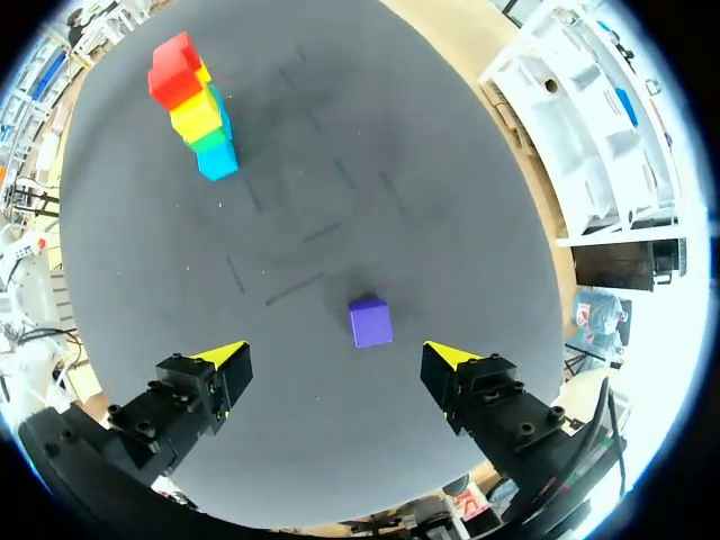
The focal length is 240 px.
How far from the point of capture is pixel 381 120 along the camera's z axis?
209 millimetres

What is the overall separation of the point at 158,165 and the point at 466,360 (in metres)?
0.323

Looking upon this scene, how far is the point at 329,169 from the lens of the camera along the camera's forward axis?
0.675 ft

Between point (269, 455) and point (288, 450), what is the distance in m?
0.028

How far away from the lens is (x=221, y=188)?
0.652 ft

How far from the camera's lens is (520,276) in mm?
218

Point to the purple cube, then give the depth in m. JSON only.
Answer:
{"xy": [370, 322], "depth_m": 0.176}

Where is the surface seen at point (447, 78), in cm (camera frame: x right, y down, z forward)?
(13.1, -23.6, 21.5)

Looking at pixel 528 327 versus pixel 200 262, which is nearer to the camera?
pixel 200 262

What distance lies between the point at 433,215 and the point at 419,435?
0.801 feet

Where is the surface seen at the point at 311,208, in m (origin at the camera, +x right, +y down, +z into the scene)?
(-0.030, -0.047, 0.204)

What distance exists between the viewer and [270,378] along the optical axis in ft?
0.657

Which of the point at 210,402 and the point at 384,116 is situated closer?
the point at 210,402

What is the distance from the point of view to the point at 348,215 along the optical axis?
206mm

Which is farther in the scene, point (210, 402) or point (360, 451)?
point (360, 451)

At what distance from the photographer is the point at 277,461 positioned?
0.655 feet

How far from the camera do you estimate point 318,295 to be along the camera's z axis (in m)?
0.204

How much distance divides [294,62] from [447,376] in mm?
326
